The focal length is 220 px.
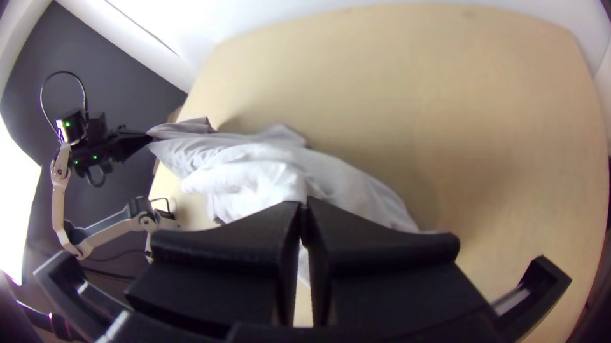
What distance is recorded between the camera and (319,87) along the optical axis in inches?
16.42

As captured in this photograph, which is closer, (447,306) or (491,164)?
(447,306)

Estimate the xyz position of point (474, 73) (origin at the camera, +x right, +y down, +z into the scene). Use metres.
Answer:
(0.279, -0.118, 0.264)

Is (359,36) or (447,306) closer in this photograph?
(447,306)

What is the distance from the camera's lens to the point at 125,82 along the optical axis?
3.944ft

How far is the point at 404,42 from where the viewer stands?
356 mm

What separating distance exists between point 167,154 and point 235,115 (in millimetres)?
237

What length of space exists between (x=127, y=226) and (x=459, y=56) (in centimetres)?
82.7

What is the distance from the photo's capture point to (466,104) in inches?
10.23

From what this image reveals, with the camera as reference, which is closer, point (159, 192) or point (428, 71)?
point (428, 71)

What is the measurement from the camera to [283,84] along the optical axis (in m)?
0.478

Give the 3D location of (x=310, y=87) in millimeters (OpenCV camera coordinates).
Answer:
(13, -115, 428)

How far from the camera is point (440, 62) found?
11.94 inches

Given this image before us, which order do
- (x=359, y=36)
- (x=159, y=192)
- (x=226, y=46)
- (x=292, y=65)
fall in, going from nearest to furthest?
(x=359, y=36), (x=292, y=65), (x=159, y=192), (x=226, y=46)

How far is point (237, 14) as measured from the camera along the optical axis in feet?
2.018

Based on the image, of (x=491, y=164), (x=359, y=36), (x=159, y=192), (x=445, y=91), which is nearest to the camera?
(x=491, y=164)

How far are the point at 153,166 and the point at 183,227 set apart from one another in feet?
4.161

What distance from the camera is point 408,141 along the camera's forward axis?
292 millimetres

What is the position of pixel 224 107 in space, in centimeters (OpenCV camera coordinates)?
(-22.2, -10.6, 57.3)

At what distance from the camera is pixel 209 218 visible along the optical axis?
0.441 meters

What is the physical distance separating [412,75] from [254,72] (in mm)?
405

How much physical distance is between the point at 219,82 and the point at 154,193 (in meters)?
0.462

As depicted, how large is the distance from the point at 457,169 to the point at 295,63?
401 millimetres
